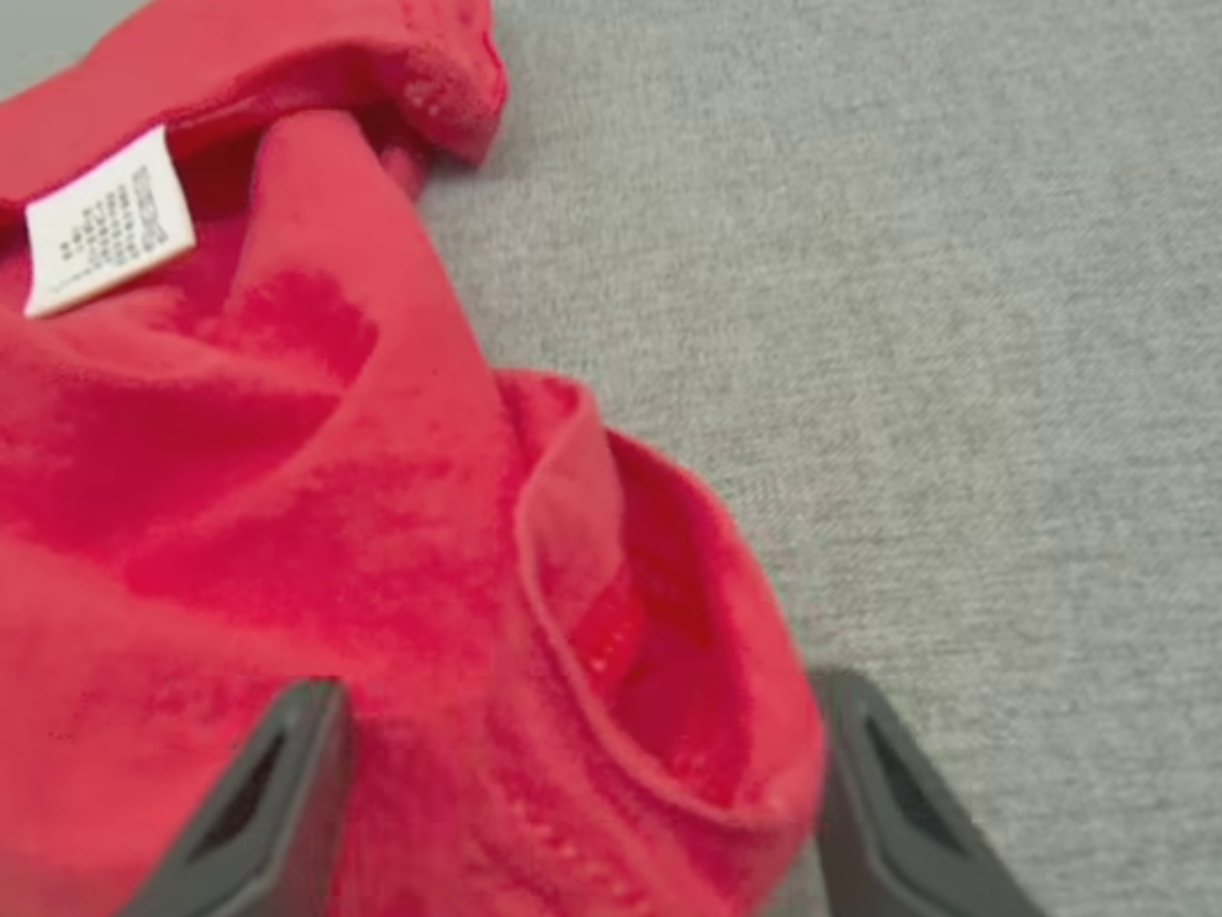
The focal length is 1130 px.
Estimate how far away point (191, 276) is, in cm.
16.2
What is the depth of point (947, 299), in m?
0.153
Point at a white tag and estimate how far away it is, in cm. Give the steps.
Position in the image: (106, 221)
Edge pixels: (32, 258), (178, 186)
Size in the image = sqrt((178 - 32)**2 + (258 - 186)**2) = 163 px
Real size ~ 2.5 cm
Distance from the camera = focal length * real size / size in the image = 1130 * 2.5 / 163 = 17.3 cm
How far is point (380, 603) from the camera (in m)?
0.123
